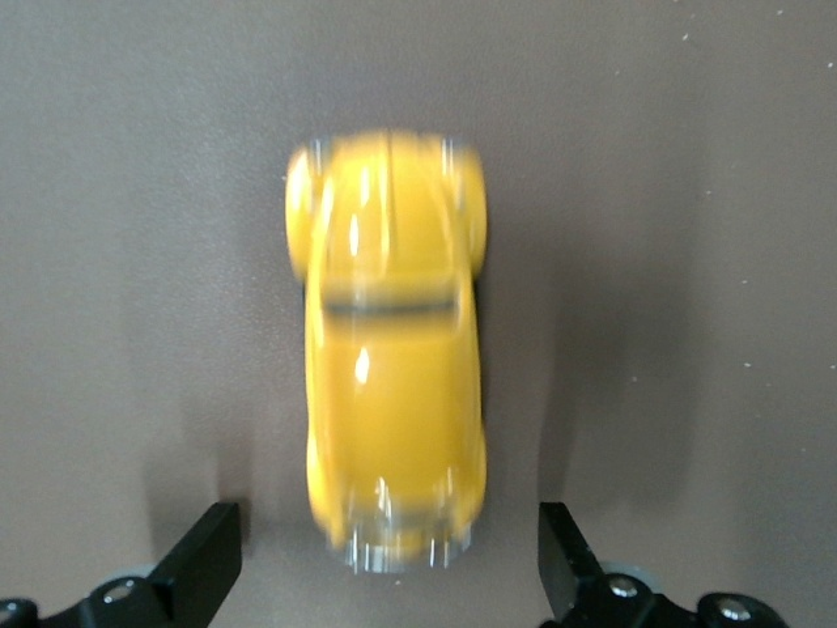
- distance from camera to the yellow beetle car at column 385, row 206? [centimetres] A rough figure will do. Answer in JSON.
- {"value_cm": 11}
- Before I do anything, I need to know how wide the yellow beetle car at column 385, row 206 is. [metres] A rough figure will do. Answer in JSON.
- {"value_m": 0.04}
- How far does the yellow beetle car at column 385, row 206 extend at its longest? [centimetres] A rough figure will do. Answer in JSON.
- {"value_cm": 13}
